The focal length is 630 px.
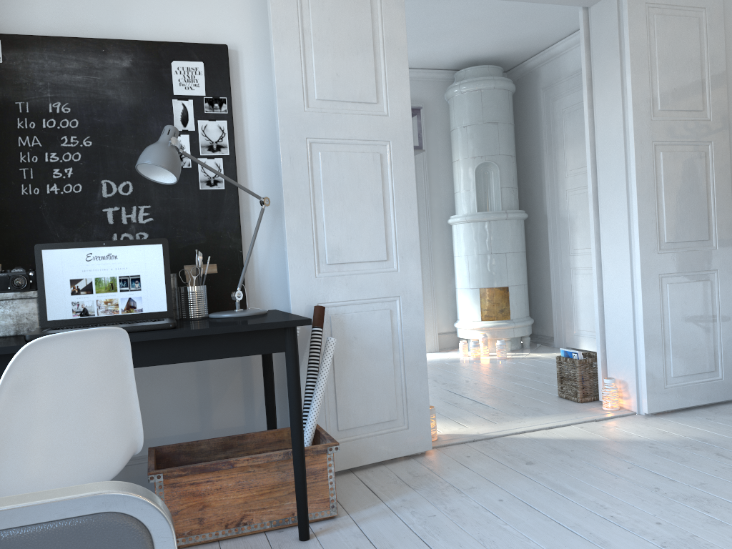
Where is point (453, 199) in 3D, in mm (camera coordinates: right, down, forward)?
(896, -890, 6483)

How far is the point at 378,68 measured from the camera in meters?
2.90

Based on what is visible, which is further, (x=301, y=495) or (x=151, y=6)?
(x=151, y=6)

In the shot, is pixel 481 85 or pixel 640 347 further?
pixel 481 85

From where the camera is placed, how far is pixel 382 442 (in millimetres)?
2906

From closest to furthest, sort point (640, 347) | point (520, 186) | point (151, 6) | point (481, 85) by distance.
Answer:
1. point (151, 6)
2. point (640, 347)
3. point (481, 85)
4. point (520, 186)

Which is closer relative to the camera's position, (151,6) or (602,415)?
(151,6)

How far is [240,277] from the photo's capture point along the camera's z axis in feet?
9.01

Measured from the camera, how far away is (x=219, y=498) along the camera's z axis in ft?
7.20

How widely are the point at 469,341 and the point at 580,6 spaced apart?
3.39 meters

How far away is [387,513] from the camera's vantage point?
2.35 m

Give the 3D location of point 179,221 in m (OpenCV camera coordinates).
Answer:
(-0.79, -0.27, 2.66)

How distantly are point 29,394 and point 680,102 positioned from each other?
3.45 metres

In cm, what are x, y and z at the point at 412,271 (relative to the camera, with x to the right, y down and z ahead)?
(22, -7, 298)

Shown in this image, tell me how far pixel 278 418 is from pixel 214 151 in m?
1.21

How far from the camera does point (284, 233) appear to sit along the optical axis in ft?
8.86

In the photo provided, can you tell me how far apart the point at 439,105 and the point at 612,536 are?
5111mm

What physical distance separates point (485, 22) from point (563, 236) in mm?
2047

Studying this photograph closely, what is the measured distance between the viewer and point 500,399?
407 centimetres

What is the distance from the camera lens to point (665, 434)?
3.12 m

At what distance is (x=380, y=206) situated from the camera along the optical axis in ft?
9.52

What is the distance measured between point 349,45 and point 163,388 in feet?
5.61

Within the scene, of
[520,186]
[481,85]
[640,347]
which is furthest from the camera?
[520,186]
